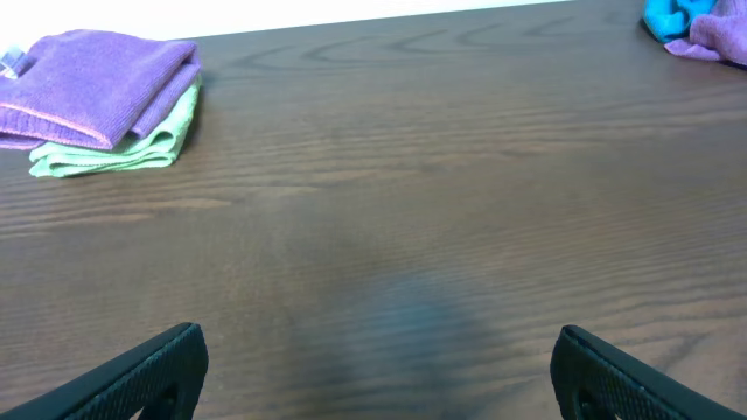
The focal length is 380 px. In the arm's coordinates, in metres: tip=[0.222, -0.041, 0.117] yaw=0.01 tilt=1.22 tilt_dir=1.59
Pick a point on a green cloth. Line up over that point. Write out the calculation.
Green cloth: pixel (61, 161)
Going straight down, the gripper lands: below the picture
Offset right in the picture: about -0.268 m
Offset up in the picture: about 0.206 m
Picture right, in the arm's axes = (cos(yaw), sin(yaw)) = (cos(0.01), sin(0.01)) = (1.000, 0.010)
Picture up, in the arm's axes = (-sin(yaw), cos(yaw)) = (-0.010, 1.000)
Move = offset right * picture right + offset up * picture up = -0.268 * (1.000, 0.010) + 0.206 * (-0.010, 1.000) = (-0.270, 0.203) m
New position = tip + move = (0.222, -0.041) + (-0.270, 0.203) = (-0.048, 0.162) m
Length of the move = sqrt((-0.270)^2 + 0.203^2) = 0.338 m
Already lined up (within 0.02 m)? 0.338 >= 0.02, so no
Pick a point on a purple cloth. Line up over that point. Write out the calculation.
Purple cloth: pixel (105, 82)
Going straight down, the gripper lands: below the picture
Offset right in the picture: about -0.242 m
Offset up in the picture: about 0.270 m
Picture right, in the arm's axes = (cos(yaw), sin(yaw)) = (cos(0.01), sin(0.01)) = (1.000, 0.010)
Picture up, in the arm's axes = (-sin(yaw), cos(yaw)) = (-0.010, 1.000)
Move = offset right * picture right + offset up * picture up = -0.242 * (1.000, 0.010) + 0.270 * (-0.010, 1.000) = (-0.245, 0.268) m
New position = tip + move = (0.222, -0.041) + (-0.245, 0.268) = (-0.023, 0.227) m
Length of the move = sqrt((-0.245)^2 + 0.268^2) = 0.363 m
Already lined up (within 0.02 m)? 0.363 >= 0.02, so no
